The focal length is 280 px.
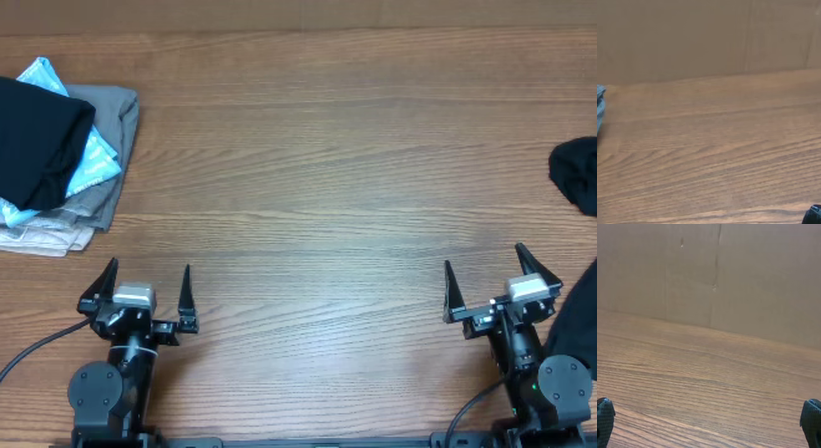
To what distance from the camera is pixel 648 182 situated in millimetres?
340

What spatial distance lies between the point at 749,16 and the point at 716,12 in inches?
2.72

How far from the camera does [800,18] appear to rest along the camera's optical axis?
61.4 cm

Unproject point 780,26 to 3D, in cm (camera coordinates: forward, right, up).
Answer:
(61.3, 14.7, 17.9)

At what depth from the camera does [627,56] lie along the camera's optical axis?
0.567 meters

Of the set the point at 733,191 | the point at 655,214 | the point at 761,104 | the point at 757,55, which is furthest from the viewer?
the point at 757,55

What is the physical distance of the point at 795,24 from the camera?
0.618 meters

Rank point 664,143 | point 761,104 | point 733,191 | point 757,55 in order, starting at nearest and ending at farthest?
point 733,191
point 664,143
point 761,104
point 757,55

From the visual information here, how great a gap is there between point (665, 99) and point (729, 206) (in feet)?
0.906

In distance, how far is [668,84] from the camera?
1.956 feet

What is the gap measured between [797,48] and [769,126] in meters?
0.267

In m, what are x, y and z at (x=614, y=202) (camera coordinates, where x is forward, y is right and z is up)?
(0.309, -0.108, -0.104)

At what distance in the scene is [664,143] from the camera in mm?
414

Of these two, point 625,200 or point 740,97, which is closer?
point 625,200

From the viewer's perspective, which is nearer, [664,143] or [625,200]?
[625,200]

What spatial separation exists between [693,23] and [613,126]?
0.264 m

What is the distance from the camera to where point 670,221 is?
29.3cm

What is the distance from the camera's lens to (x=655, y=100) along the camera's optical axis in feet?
1.742

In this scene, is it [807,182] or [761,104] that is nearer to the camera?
[807,182]

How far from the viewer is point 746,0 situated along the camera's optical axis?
567mm

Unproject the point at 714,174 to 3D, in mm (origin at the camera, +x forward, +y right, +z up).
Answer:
(358, 5, -79)

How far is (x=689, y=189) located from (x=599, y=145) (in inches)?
6.28
